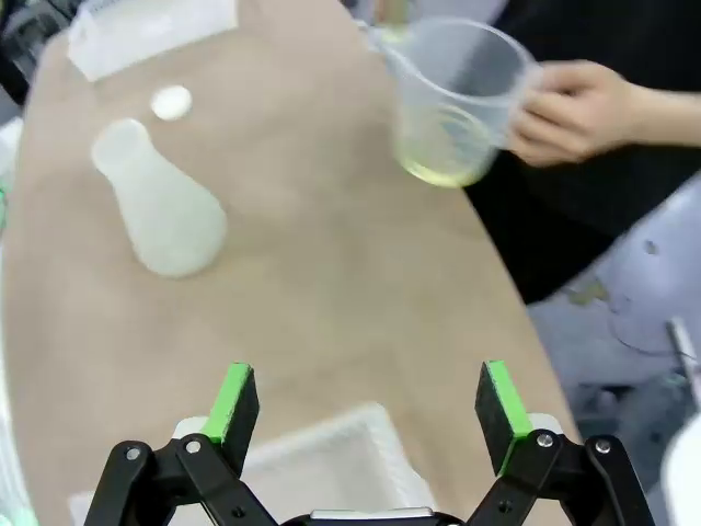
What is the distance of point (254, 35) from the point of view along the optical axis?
0.547 m

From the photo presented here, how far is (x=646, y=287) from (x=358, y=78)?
5.167 ft

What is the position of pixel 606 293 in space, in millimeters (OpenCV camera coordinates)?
(1013, 94, 1367)

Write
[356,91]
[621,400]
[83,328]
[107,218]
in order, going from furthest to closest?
[621,400], [356,91], [107,218], [83,328]

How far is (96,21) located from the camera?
552mm

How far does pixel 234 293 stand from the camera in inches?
15.29

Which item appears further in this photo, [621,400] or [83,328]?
[621,400]

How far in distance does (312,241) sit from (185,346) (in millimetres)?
169

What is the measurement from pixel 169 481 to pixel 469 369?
0.330m

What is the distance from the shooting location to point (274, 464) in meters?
0.330

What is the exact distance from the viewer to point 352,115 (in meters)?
0.481

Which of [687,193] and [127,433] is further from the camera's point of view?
[687,193]

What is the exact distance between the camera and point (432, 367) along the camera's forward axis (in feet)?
1.219

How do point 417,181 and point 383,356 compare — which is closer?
point 383,356

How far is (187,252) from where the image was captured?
36.6cm

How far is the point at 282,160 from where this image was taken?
1.477ft

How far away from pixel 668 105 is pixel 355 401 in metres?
0.399

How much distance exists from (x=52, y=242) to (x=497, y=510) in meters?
0.534

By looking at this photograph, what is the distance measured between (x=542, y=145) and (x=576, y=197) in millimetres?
204

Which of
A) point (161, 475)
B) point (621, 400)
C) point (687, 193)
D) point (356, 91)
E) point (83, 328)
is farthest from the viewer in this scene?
point (687, 193)

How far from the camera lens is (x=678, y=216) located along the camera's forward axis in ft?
5.037

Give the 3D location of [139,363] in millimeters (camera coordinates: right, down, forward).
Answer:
(-216, 95, 355)

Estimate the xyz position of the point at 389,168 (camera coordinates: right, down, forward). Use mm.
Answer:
(42, -118, 452)
